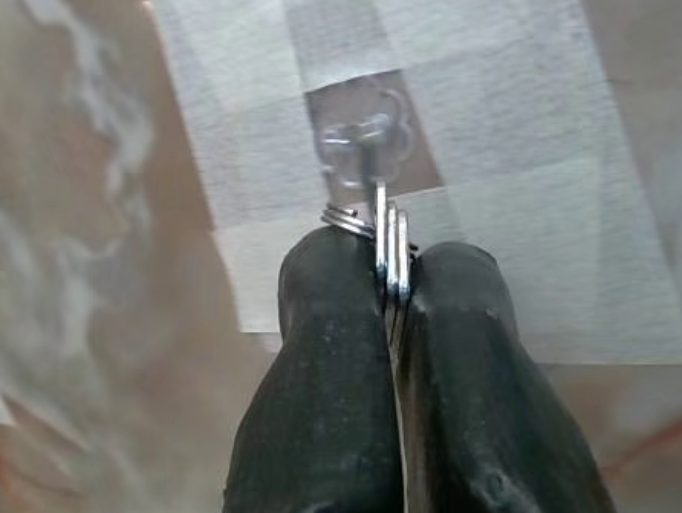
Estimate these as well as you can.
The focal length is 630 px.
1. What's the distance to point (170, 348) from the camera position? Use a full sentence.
The distance between the camera and point (170, 348) comes out to 17.8 cm.
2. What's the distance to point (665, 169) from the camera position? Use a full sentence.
The distance between the camera and point (665, 169) comes out to 11.0 cm.
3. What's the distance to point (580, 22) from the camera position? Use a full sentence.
The distance between the camera and point (580, 22) comes out to 10.7 cm.
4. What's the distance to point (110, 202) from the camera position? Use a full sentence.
The distance between the camera and point (110, 202) comes out to 16.8 cm.
